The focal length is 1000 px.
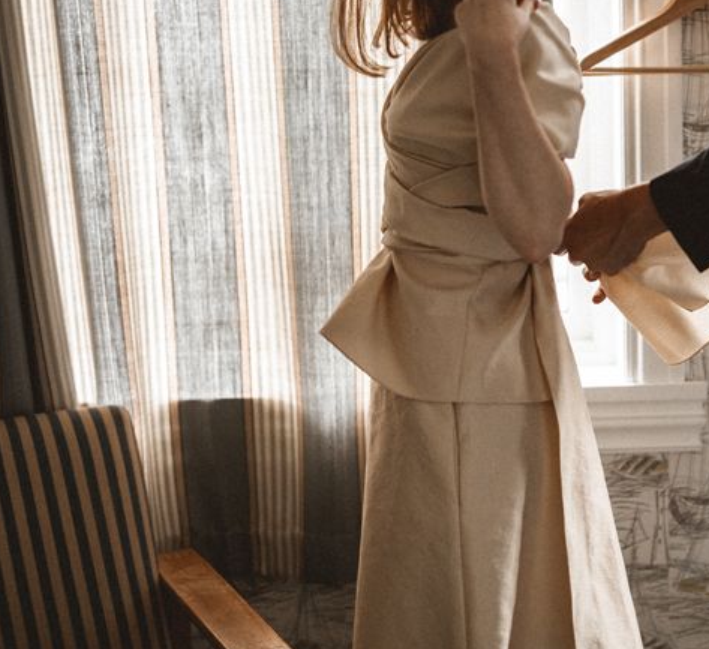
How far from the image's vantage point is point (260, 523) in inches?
72.2

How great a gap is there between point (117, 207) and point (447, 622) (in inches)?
36.5

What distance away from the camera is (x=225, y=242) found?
176 cm

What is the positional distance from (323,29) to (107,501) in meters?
0.85

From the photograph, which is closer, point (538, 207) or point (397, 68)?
point (538, 207)

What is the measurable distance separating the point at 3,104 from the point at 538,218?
0.96 m

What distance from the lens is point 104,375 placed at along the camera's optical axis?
178cm

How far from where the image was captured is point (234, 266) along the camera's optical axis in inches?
69.3

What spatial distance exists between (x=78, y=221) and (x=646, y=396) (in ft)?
3.49

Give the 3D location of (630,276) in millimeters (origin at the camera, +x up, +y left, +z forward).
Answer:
(62, -359, 1280)

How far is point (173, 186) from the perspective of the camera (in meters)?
1.74

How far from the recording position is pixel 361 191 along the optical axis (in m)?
1.72

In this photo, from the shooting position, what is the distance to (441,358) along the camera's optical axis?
1196mm

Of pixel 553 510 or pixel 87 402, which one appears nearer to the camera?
pixel 553 510

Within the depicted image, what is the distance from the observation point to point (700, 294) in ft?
4.15

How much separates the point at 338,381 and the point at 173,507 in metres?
0.38

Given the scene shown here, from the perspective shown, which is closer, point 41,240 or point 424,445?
point 424,445

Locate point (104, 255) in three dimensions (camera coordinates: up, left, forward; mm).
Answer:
(120, 431, 1747)

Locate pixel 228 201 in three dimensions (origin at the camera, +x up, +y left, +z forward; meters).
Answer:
(0.21, 0.22, 1.75)

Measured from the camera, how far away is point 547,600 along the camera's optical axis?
1.22 metres

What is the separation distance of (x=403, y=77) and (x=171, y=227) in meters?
0.67
